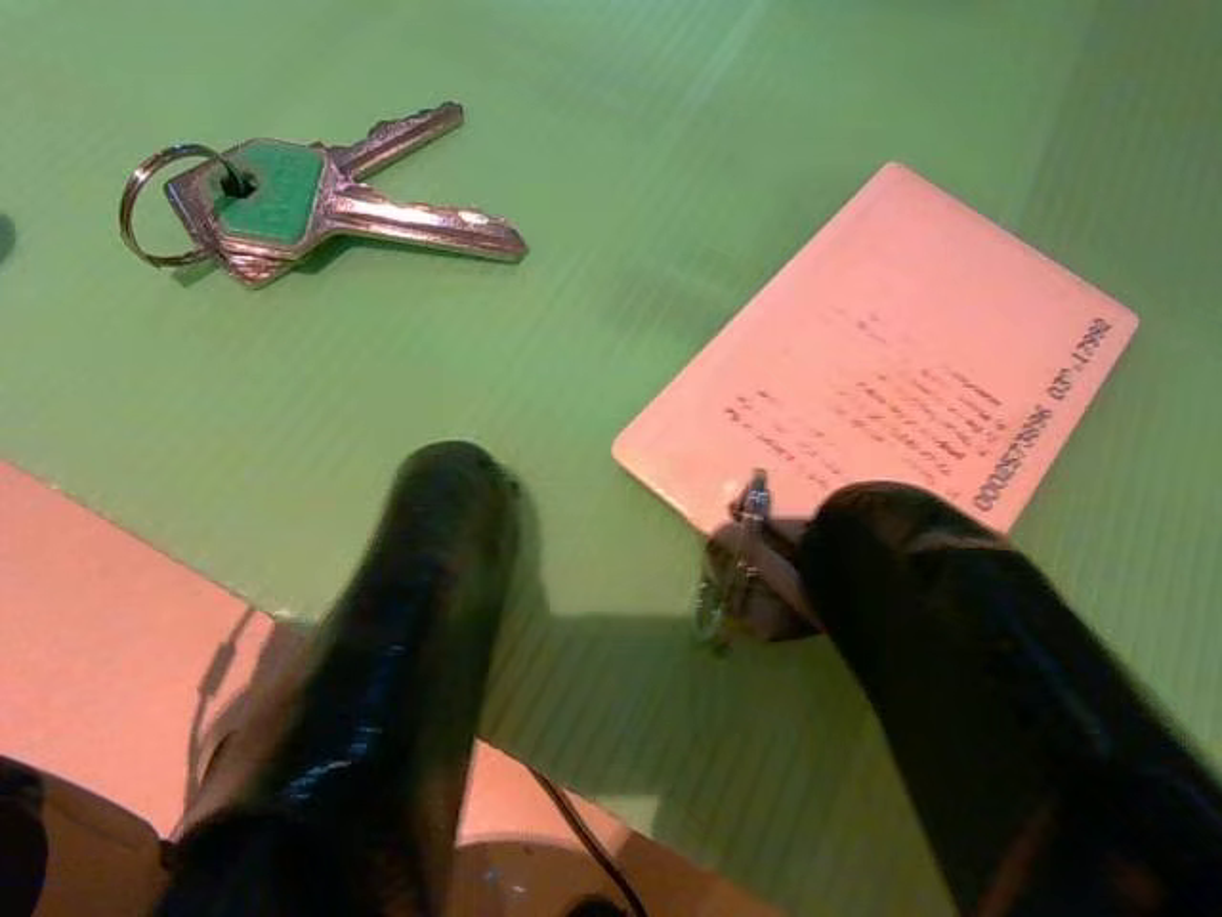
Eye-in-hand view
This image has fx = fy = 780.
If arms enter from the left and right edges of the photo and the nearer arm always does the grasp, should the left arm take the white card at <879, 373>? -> No
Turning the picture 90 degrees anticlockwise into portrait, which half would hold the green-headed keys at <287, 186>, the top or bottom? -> Bottom
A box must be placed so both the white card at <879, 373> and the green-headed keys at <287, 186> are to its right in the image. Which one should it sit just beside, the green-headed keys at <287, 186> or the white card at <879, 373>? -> The green-headed keys
